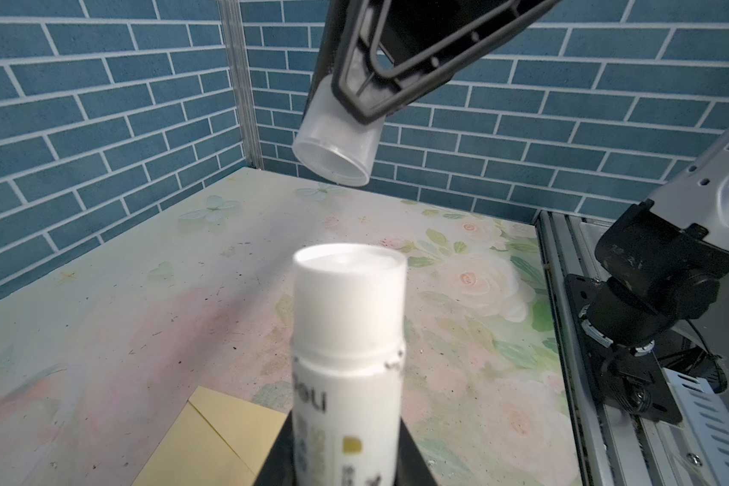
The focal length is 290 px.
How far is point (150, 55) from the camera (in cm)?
52.5
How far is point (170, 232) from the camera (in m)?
0.533
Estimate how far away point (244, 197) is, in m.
0.642
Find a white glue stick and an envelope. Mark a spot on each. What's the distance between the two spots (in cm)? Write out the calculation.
White glue stick: at (356, 442), depth ≈ 6.0 cm
Envelope: at (216, 444), depth ≈ 26.6 cm
Difference in the image plane ≈ 17.4 cm
Depth difference = 26.6 − 6.0 = 20.6 cm
Straight-line distance = √(difference in the image plane² + depth difference²) = √(17.4² + 20.6²) = 27.0 cm
